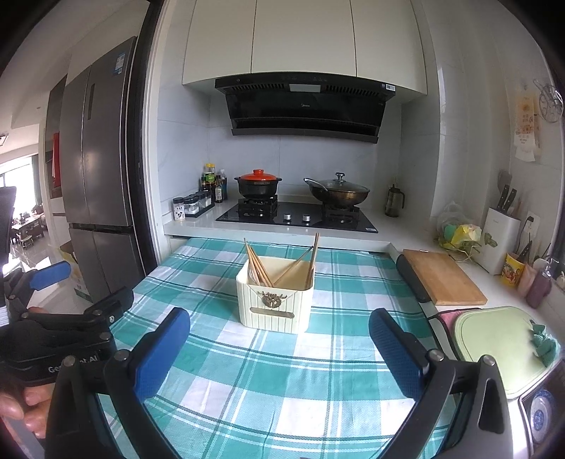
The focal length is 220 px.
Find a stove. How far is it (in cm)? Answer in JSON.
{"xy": [271, 211], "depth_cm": 109.5}
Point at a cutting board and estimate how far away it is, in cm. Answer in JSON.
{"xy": [448, 286], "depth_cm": 47.5}
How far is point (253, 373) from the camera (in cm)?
36.0
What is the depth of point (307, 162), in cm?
128.2
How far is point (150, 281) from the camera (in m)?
0.610
